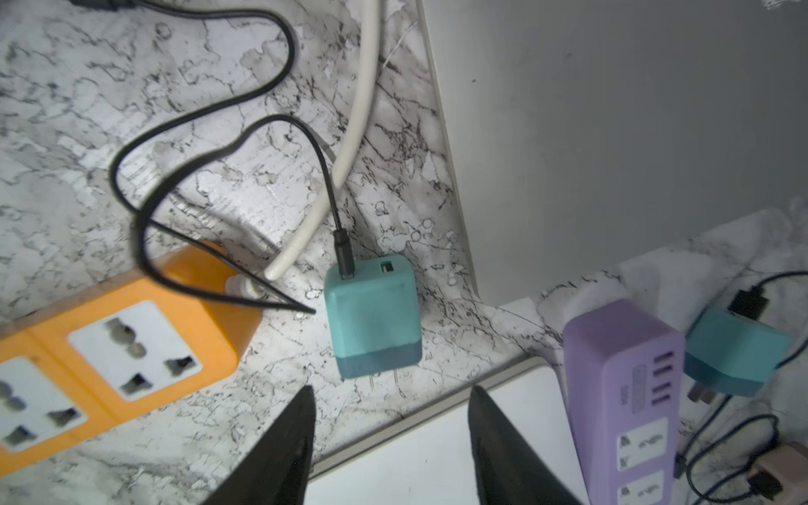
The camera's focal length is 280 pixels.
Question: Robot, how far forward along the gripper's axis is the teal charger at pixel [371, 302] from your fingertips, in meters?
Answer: 0.036

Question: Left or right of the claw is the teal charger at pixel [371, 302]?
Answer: left

